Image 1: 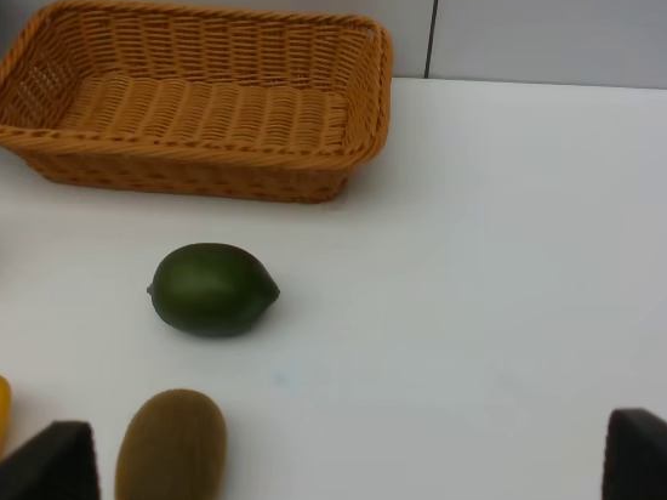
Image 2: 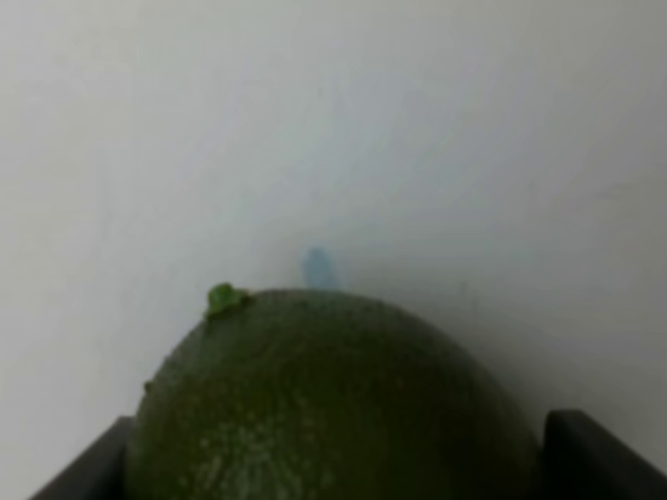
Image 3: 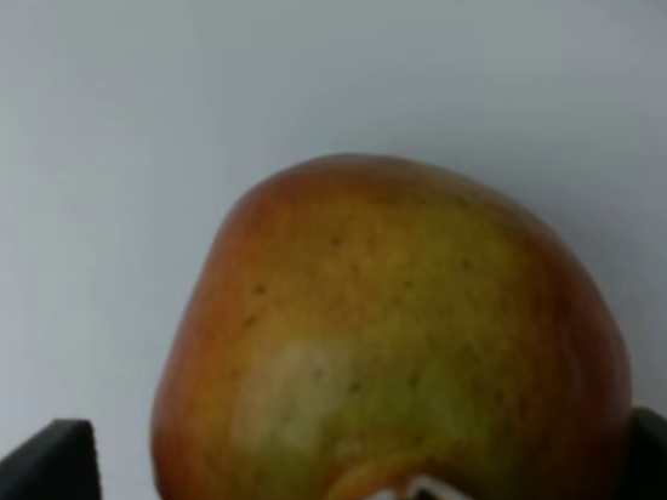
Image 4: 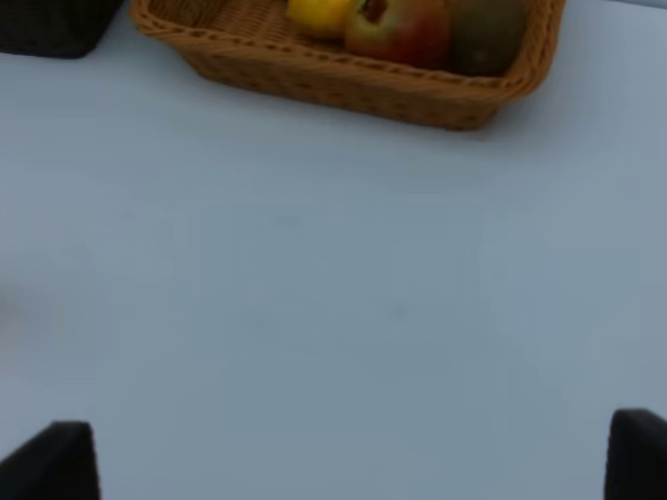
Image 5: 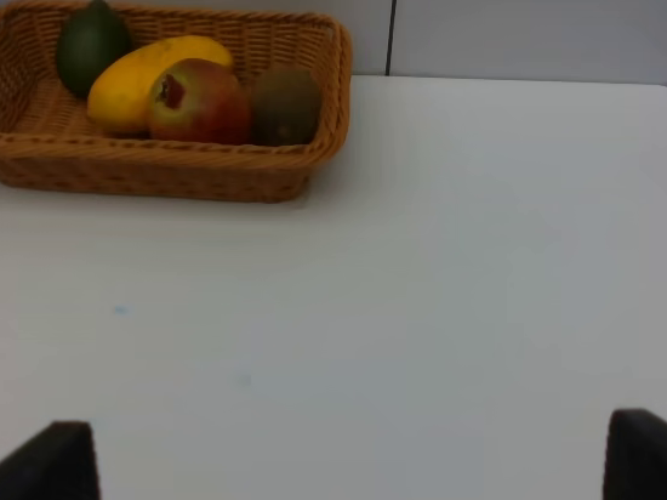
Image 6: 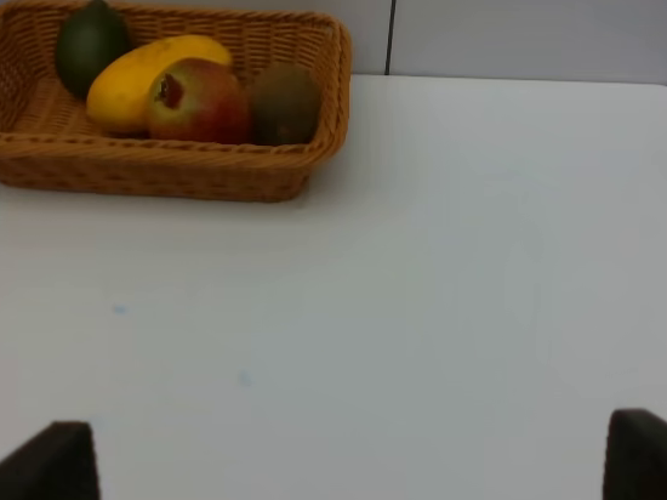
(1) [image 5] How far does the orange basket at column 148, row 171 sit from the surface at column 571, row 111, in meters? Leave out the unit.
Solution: 0.373
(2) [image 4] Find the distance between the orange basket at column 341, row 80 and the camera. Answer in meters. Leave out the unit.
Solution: 0.515
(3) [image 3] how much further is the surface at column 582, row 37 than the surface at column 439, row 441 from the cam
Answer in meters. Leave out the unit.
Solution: 0.085
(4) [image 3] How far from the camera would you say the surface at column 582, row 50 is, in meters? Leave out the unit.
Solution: 0.172
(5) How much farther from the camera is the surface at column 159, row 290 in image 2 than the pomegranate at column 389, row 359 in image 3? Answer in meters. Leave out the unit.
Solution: 0.052
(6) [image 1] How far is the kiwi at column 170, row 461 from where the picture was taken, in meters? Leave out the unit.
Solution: 0.361
